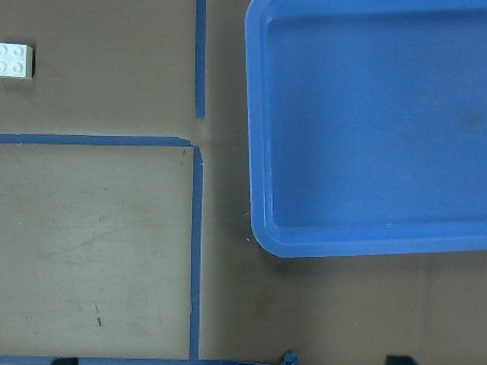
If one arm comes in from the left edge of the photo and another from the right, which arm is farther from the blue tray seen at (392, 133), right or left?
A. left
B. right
A.
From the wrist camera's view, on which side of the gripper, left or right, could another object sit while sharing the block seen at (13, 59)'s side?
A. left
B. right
A.
